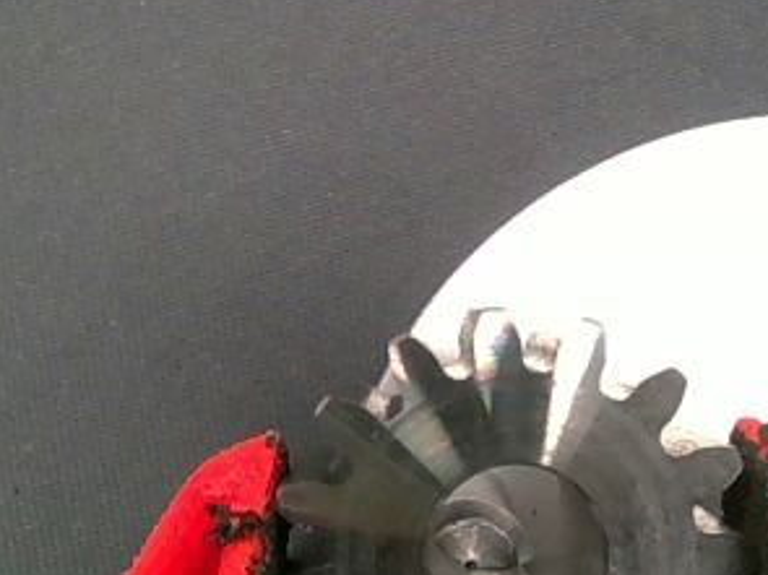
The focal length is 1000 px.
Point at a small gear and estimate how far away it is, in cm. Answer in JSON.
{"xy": [506, 550], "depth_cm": 8.5}
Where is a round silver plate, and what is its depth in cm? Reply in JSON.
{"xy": [761, 253], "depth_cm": 14.5}
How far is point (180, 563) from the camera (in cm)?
7.8
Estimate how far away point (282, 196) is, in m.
0.150
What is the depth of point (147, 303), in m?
0.148
